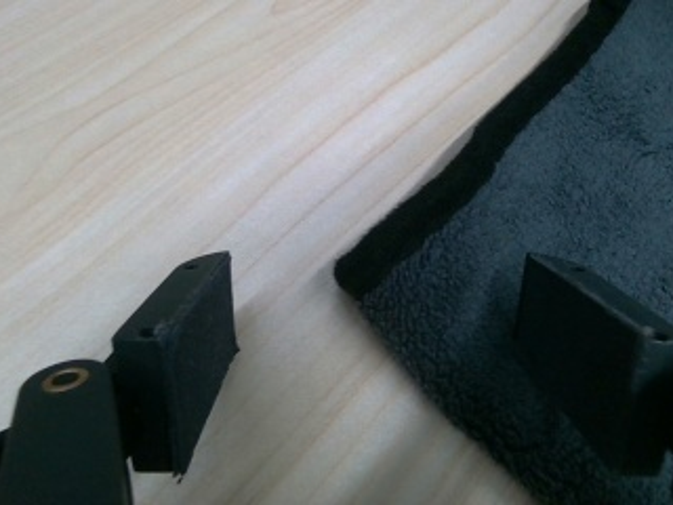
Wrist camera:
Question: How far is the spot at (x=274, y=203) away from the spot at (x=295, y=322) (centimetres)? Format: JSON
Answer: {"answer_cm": 3.5}

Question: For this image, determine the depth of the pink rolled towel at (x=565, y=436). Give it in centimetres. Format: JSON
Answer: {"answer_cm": null}

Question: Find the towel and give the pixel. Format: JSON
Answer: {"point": [650, 177]}

